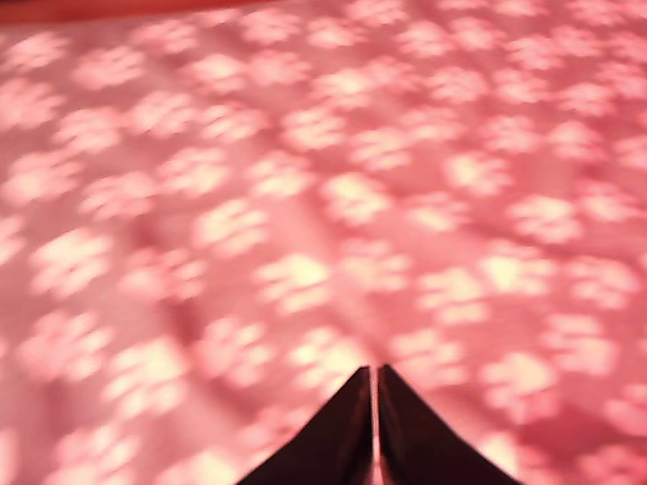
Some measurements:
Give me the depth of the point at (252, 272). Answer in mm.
279 mm

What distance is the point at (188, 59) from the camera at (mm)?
365 mm

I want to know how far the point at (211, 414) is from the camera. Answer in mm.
235 mm

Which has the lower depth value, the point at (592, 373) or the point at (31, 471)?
the point at (31, 471)

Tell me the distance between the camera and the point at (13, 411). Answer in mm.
231 mm

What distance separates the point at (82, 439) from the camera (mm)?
226 mm

